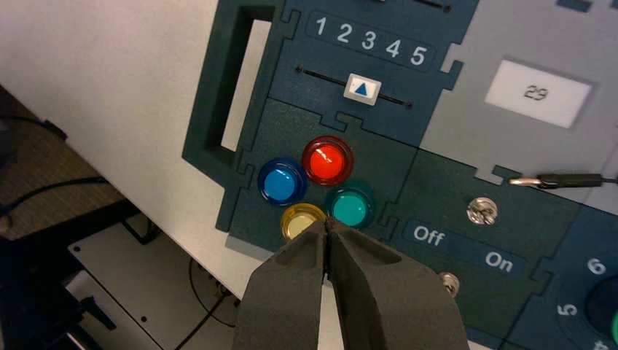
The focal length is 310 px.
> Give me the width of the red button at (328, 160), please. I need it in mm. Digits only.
33
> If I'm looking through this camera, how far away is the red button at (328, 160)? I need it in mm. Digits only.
194
